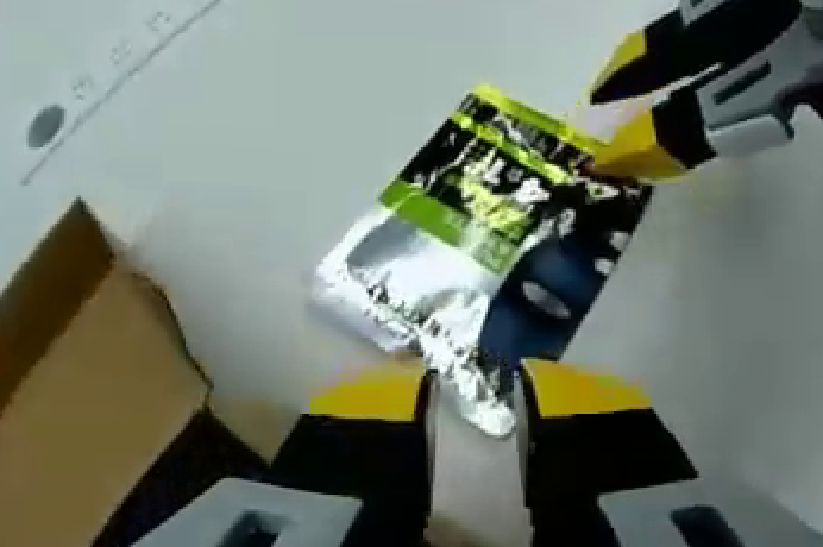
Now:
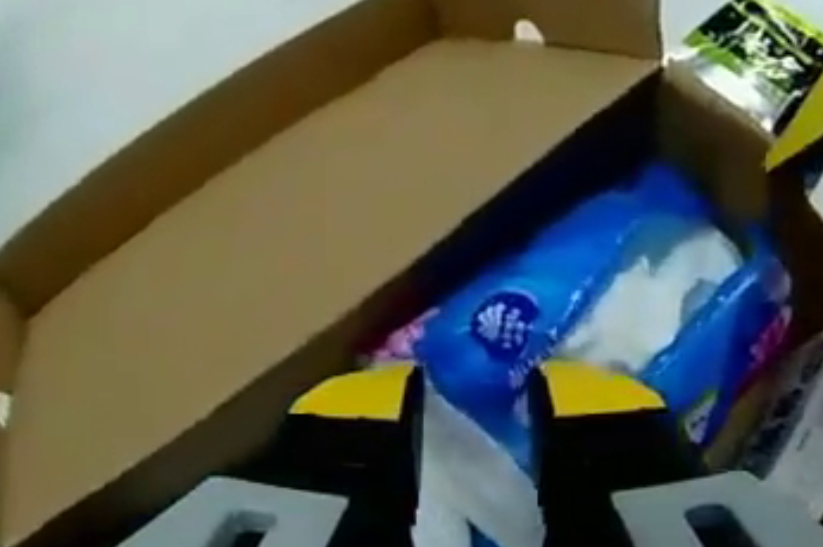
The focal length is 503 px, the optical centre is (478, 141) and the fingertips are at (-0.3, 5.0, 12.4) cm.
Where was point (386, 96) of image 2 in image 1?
[73, 353]
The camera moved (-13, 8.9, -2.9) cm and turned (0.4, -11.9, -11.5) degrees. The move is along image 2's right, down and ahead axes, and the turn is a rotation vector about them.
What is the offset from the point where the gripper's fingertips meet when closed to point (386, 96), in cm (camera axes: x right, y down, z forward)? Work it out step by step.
Same point in image 1: (73, 353)
Lens distortion: too large to triangulate
Depth by eye ≈ 23.0 cm
Right of the camera = (x − centre x) × depth / focal length = (386 − 478) × 23.0 / 503 = -4.2 cm
Down from the camera = (y − centre y) × depth / focal length = (96 − 141) × 23.0 / 503 = -2.1 cm
From the fingertips = (right, down, depth) − fingertips = (-4.2, -2.1, 23.0) − (-0.3, 5.0, 12.4) = (-3.9, -7.1, 10.6) cm
Would closing now pinch that exact spot? no
